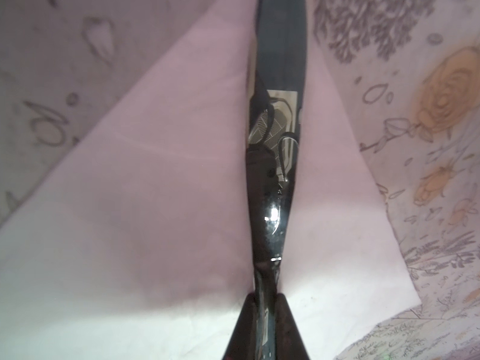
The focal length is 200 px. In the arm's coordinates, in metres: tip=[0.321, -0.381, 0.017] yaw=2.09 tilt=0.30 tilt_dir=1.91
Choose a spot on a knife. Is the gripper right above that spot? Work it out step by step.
Knife: at (263, 320)
Spot straight below the gripper: (262, 297)
Offset right in the picture ≈ -0.002 m
Offset up in the picture ≈ -0.005 m
Picture right, in the arm's axes = (cos(yaw), sin(yaw)) = (cos(2.09), sin(2.09)) = (-0.496, 0.868)
Picture up, in the arm's axes = (-sin(yaw), cos(yaw)) = (-0.868, -0.496)
Move = offset right * picture right + offset up * picture up = -0.002 * (-0.496, 0.868) + (-0.005) * (-0.868, -0.496) = (0.005, 0.001) m
New position = tip + move = (0.321, -0.381) + (0.005, 0.001) = (0.326, -0.380) m
Length of the move = sqrt(0.005^2 + 0.001^2) = 0.005 m
Lined up (within 0.02 m)? 0.005 < 0.02, so yes
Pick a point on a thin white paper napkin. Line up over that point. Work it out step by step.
Thin white paper napkin: at (119, 266)
Spot straight below the gripper: (262, 297)
Offset right in the picture ≈ -0.049 m
Offset up in the picture ≈ 0.035 m
Picture right, in the arm's axes = (cos(yaw), sin(yaw)) = (cos(2.09), sin(2.09)) = (-0.496, 0.868)
Picture up, in the arm's axes = (-sin(yaw), cos(yaw)) = (-0.868, -0.496)
Move = offset right * picture right + offset up * picture up = -0.049 * (-0.496, 0.868) + 0.035 * (-0.868, -0.496) = (-0.006, -0.060) m
New position = tip + move = (0.321, -0.381) + (-0.006, -0.060) = (0.315, -0.441) m
Length of the move = sqrt((-0.006)^2 + (-0.060)^2) = 0.060 m
Already lined up (within 0.02 m)? 0.060 >= 0.02, so no
